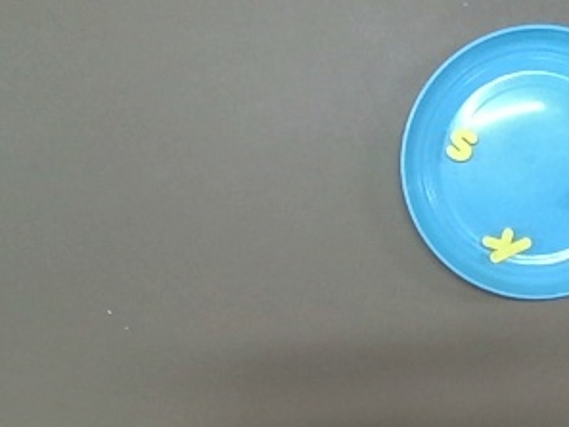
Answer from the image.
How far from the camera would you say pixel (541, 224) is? 21.0 in
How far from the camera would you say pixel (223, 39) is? 22.6 in
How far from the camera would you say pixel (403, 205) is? 21.9 in
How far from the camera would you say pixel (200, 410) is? 23.3 in
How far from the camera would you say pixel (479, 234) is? 21.2 in
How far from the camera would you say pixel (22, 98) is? 23.7 in
